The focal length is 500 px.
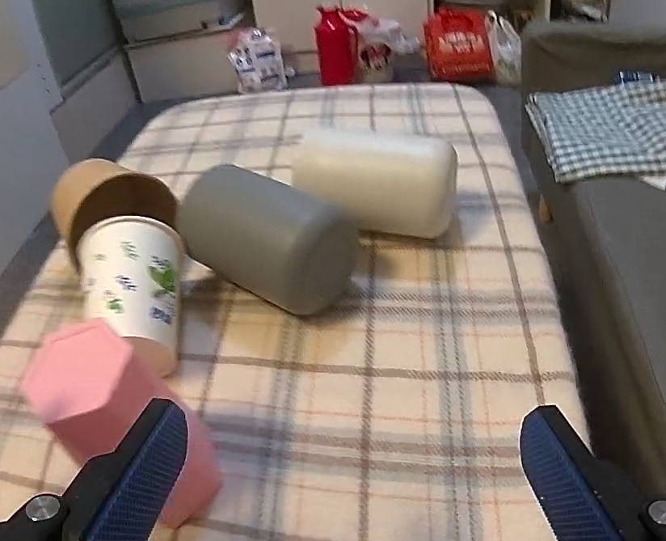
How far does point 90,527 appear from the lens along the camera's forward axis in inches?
2.68

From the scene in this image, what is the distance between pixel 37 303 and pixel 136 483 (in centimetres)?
32.5

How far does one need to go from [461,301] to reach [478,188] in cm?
12.3

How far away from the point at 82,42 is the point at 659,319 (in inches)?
77.99

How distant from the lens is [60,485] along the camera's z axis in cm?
23.3

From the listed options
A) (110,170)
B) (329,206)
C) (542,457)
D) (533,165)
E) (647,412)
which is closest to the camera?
(542,457)

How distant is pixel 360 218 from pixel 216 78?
1810 millimetres

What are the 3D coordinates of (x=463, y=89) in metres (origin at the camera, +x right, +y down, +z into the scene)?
(0.146, -0.205, 0.526)

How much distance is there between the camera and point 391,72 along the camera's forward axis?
1.729 m

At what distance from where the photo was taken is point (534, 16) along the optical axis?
5.866 ft

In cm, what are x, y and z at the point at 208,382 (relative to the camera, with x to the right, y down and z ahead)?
(-7.2, 6.5, 28.0)

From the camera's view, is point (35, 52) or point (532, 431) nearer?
point (532, 431)

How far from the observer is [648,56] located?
0.860 m

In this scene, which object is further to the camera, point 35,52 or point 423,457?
point 35,52

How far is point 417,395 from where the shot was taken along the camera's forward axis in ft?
0.847

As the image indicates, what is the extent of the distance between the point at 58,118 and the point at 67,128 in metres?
0.059

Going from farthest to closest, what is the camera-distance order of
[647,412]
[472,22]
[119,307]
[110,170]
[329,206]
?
[472,22]
[647,412]
[110,170]
[329,206]
[119,307]

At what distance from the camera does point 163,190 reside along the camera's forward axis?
327 millimetres

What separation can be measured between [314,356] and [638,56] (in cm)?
102.9

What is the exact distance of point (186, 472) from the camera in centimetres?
20.7

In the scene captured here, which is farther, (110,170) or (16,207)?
(16,207)

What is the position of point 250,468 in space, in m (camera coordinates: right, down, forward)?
(-0.042, 0.100, 0.237)

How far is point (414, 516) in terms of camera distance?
0.209 metres
